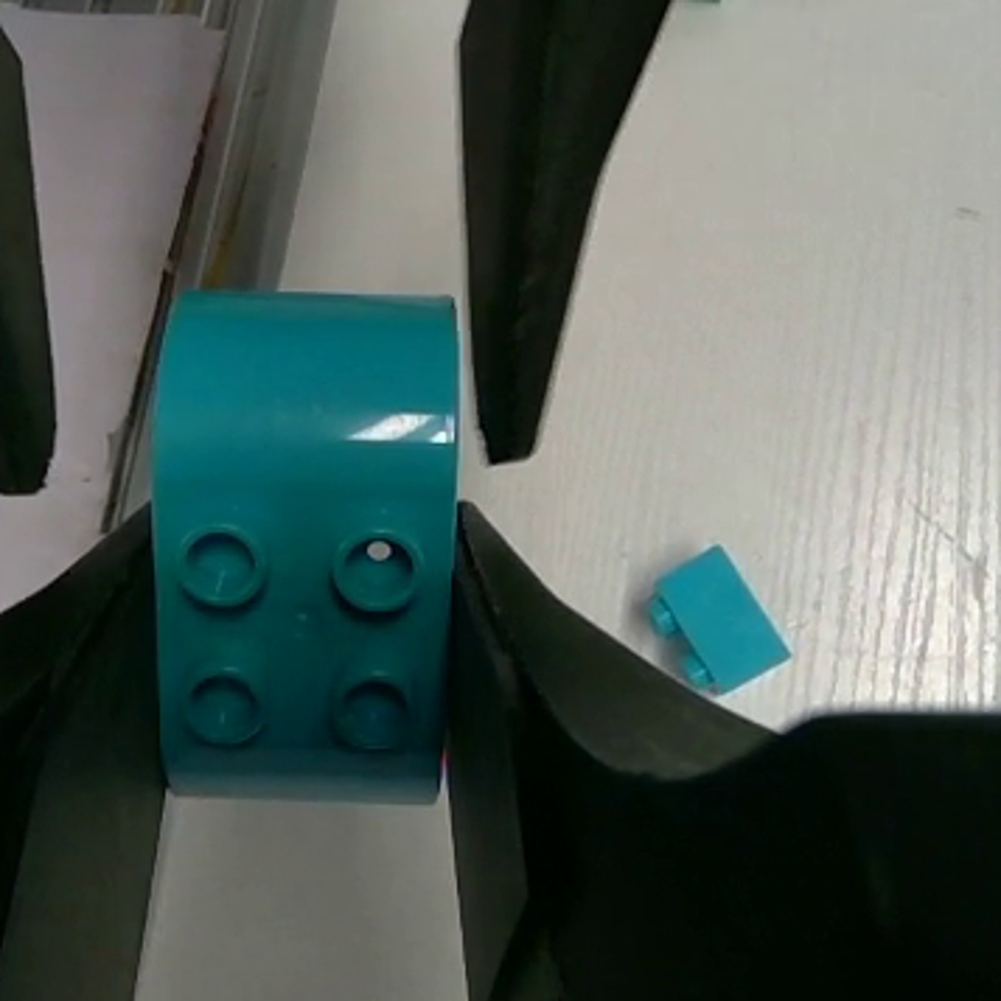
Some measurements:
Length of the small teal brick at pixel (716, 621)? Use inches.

About 1.3 in.

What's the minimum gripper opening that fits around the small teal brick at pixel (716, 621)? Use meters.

About 0.022 m.

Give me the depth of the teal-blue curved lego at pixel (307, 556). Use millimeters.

About 114 mm.

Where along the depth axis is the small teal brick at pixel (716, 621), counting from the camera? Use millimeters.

About 268 mm.

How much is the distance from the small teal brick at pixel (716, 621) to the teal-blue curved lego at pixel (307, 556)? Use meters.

About 0.183 m.

